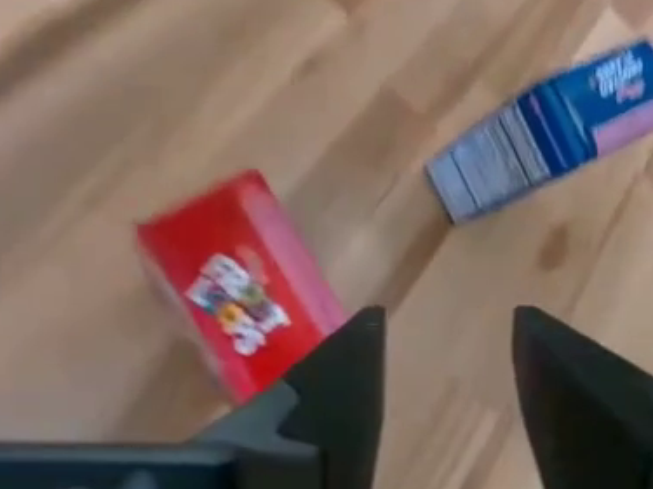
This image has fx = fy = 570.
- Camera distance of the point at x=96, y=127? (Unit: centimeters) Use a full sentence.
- The point at x=96, y=127 is at a depth of 29.4 centimeters.
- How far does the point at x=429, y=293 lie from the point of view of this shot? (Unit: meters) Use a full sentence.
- In this image, the depth of the point at x=429, y=293 is roughly 0.322 meters.
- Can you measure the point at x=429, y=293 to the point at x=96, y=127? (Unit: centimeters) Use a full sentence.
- The 3D distance between the point at x=429, y=293 and the point at x=96, y=127 comes to 19.4 centimeters.
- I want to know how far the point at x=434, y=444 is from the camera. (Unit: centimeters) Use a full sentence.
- The distance between the lens and the point at x=434, y=444 is 30.5 centimeters.
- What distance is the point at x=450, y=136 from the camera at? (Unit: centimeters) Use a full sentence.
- The range from the camera to the point at x=450, y=136 is 34.6 centimeters.
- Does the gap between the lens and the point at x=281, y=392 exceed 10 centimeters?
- no
